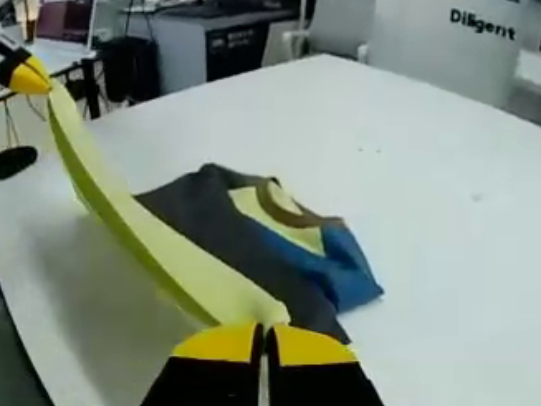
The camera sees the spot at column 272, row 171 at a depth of fifty-five centimetres.
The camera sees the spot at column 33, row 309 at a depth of thirty centimetres.
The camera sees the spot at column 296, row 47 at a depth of two hundred thirty-six centimetres.
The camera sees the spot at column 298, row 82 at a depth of ninety-four centimetres.
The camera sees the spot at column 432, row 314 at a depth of thirty-four centimetres.
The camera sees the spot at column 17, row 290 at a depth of thirty-two centimetres.
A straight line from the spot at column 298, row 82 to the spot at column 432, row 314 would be seventy-seven centimetres long.
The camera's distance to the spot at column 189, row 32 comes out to two hundred sixteen centimetres.
